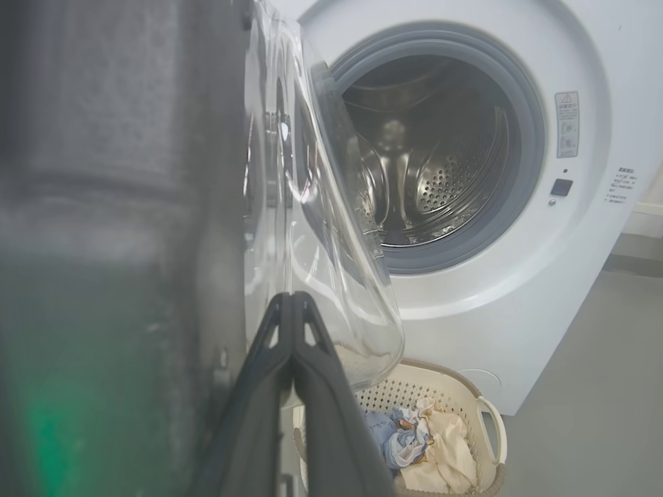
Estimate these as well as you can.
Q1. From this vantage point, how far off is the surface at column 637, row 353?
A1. 34.5 in

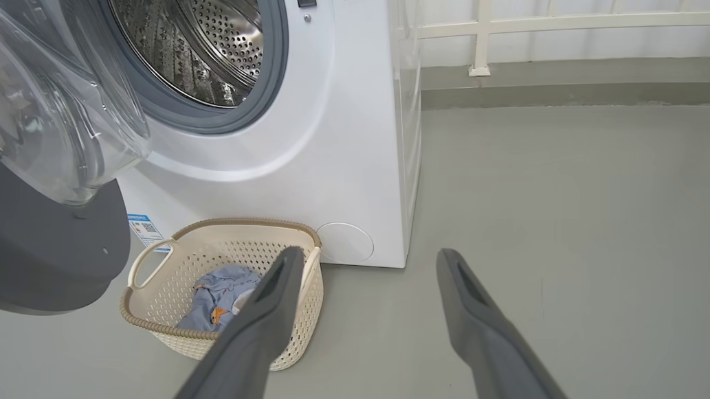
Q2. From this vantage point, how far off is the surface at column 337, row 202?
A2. 21.3 in

